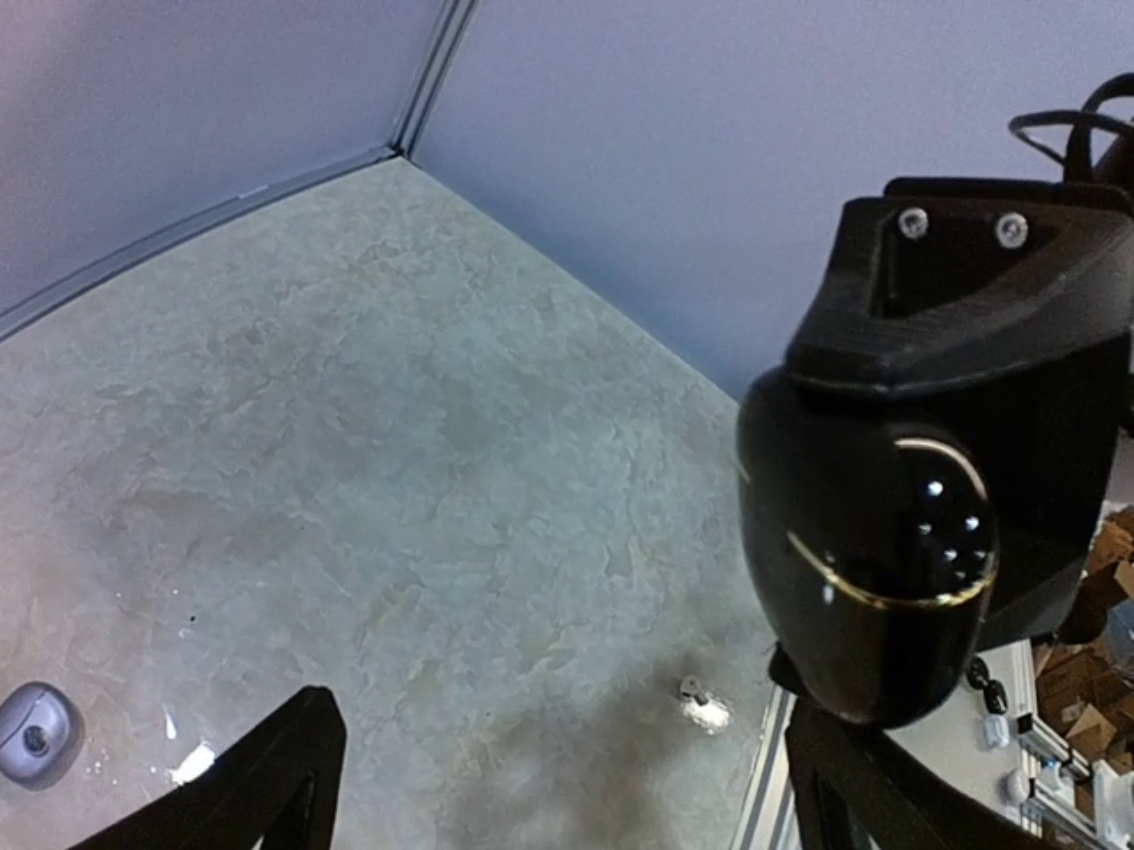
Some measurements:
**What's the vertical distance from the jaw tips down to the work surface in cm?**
roughly 29.8 cm

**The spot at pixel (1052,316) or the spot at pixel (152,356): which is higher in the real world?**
the spot at pixel (1052,316)

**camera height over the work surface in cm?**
roughly 39.1 cm

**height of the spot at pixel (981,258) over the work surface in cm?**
roughly 38.3 cm

